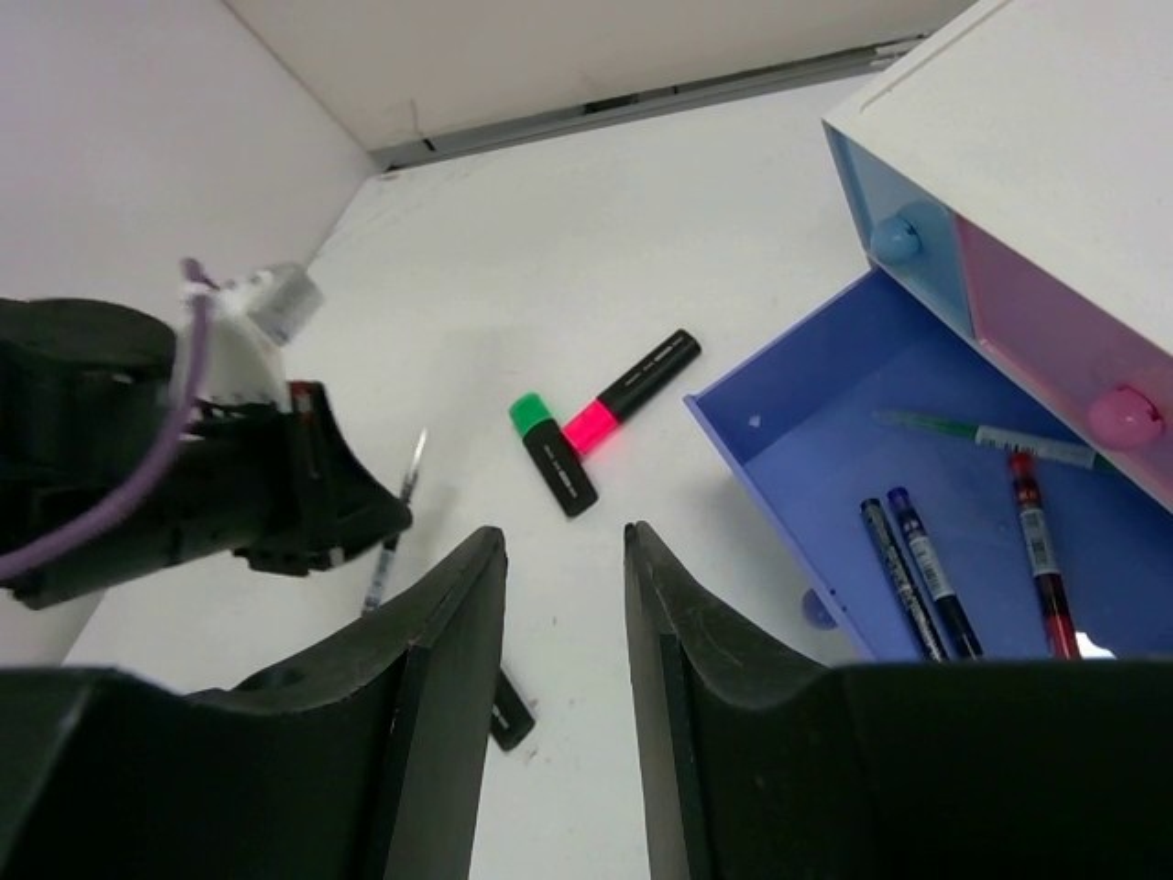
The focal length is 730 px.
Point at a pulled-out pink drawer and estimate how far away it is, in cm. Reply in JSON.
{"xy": [1102, 376], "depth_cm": 21.8}
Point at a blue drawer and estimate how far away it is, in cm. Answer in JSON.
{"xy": [792, 422], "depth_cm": 40.0}
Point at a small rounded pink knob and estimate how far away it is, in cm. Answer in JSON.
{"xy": [1122, 417], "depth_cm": 20.8}
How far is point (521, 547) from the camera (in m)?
0.463
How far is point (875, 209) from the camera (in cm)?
30.2
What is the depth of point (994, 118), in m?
0.242
